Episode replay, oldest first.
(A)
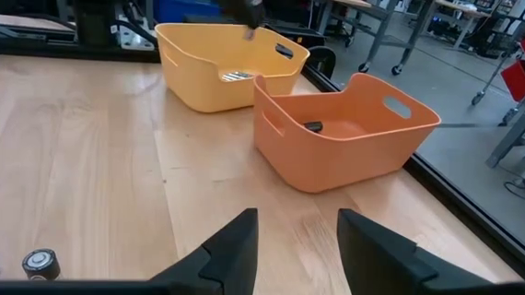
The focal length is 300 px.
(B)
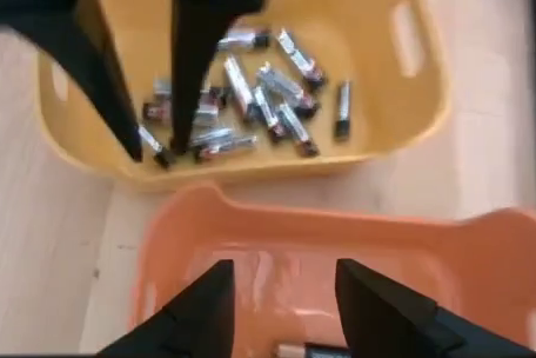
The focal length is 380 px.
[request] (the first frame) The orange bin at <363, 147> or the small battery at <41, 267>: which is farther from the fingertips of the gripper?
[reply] the orange bin
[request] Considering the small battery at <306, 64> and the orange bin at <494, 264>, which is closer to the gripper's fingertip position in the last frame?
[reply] the orange bin
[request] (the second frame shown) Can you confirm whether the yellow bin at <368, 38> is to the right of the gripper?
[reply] yes
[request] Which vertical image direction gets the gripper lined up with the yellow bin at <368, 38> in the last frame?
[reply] up
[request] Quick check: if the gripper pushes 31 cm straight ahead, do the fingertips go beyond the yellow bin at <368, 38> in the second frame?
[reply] yes
